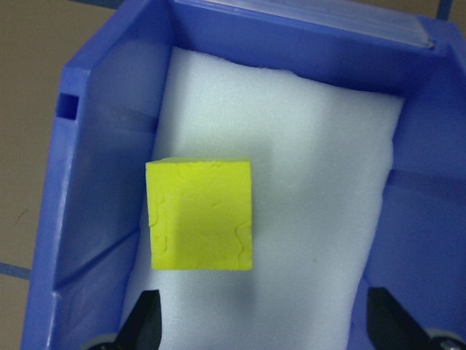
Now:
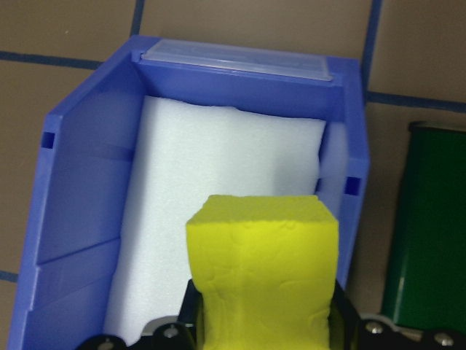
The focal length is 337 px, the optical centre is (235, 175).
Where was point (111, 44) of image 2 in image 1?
out of view
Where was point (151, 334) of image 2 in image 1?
on the gripper
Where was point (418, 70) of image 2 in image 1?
out of view
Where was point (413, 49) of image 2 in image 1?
out of view
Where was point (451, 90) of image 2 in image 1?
out of view
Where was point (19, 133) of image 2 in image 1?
[14, 68]
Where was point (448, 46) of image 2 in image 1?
out of view
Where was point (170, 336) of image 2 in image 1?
on the gripper
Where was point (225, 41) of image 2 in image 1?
out of view
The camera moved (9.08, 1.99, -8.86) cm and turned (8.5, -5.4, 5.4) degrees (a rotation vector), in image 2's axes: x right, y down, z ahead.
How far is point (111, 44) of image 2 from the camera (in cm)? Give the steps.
In image 1: out of view, so can't triangulate
Depth by eye ≈ 37.2 cm
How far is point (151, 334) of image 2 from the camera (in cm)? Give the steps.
In image 1: it moves with the camera, so can't triangulate
Depth by eye ≈ 10.9 cm
